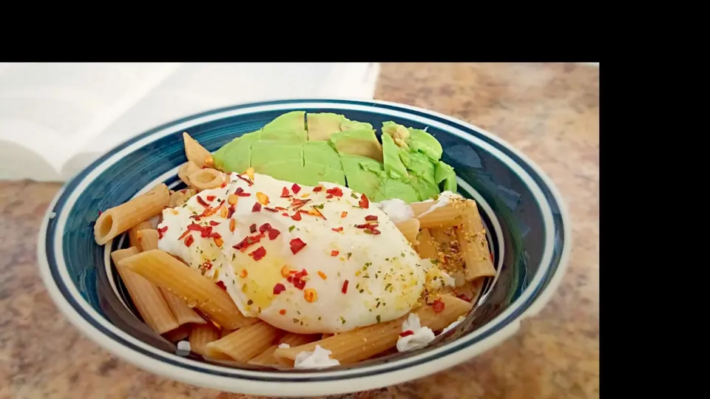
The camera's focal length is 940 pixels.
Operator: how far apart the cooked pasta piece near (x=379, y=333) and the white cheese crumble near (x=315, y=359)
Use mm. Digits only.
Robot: 23
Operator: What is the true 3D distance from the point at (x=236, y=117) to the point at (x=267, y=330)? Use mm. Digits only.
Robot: 106
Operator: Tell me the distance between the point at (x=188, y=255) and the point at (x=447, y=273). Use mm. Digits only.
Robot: 81
